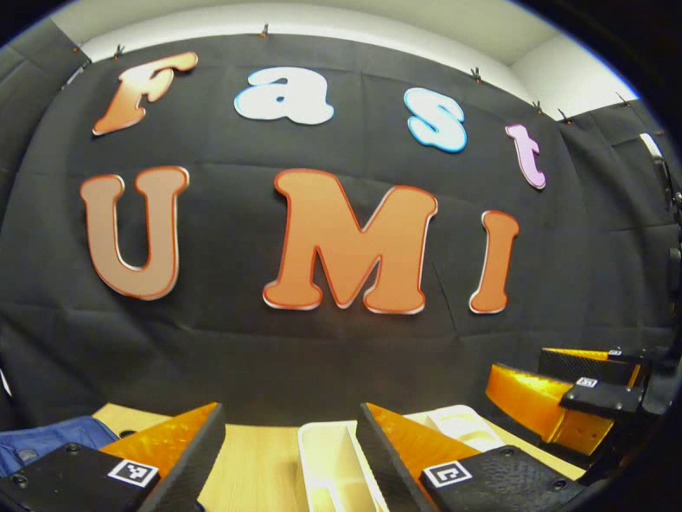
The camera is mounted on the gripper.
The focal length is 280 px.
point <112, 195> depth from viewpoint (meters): 0.451
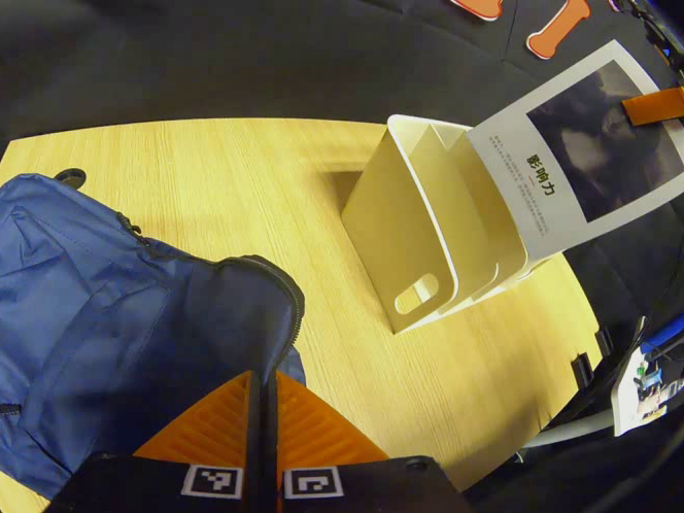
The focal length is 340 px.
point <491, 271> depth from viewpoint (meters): 0.378
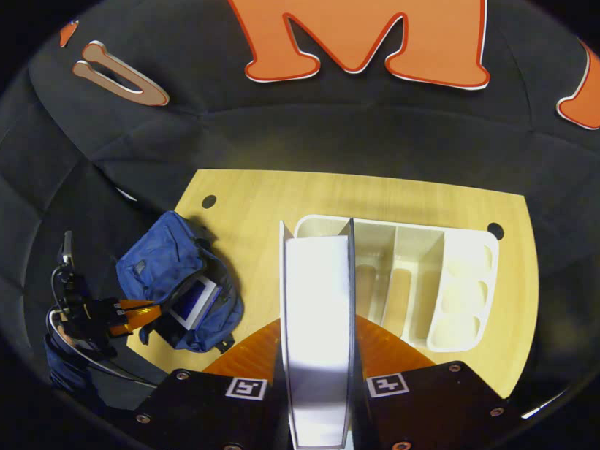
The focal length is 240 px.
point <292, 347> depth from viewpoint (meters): 0.112
